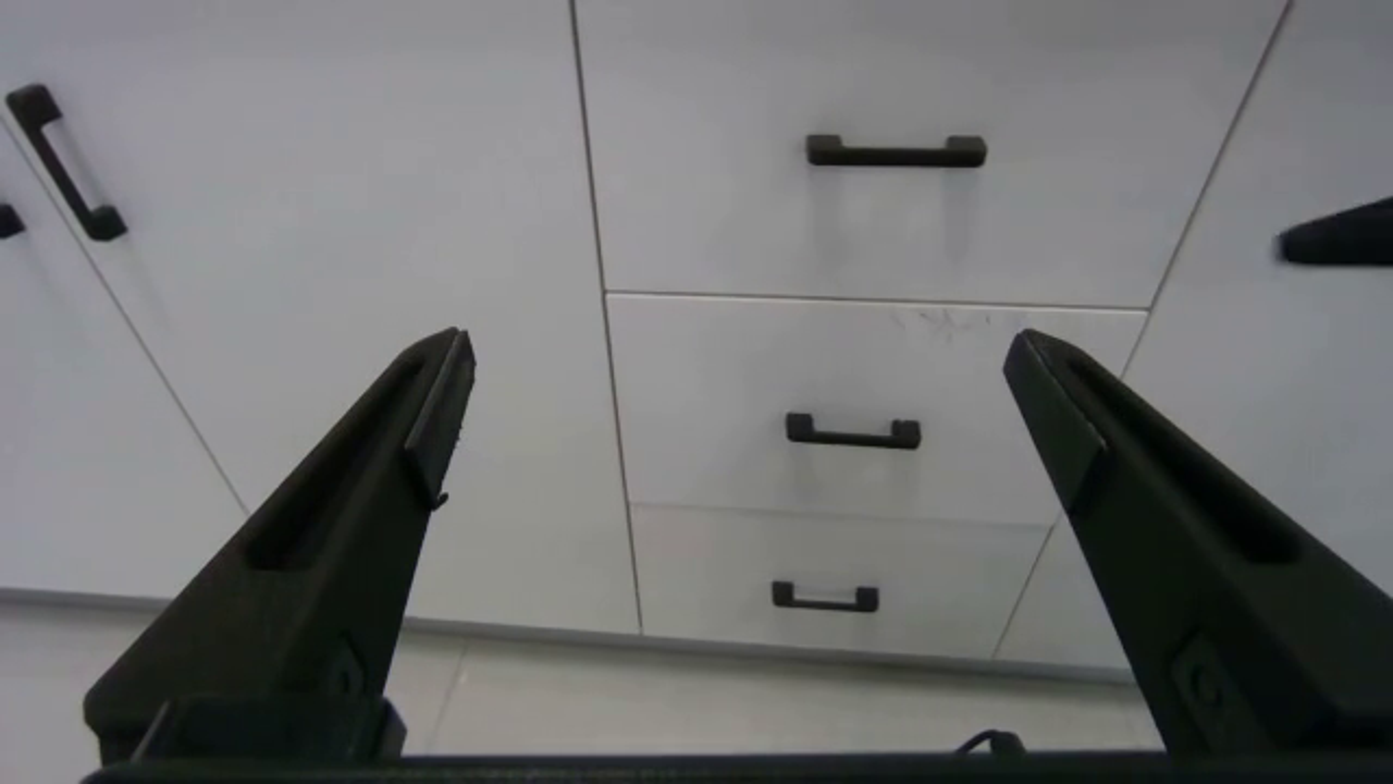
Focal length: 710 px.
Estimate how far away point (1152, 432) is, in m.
0.099
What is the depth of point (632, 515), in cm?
64.0
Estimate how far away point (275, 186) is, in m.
0.467
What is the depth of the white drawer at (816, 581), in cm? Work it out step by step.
Actual size ≈ 36.2 cm
Endpoints: (639, 572), (1020, 593)
Size in pixels = sqrt((1020 - 639)^2 + (593 - 572)^2) = 382 px
Distance from the camera = focal length * actual size / size in pixels = 710 * 36.2 / 382 = 67.3 cm
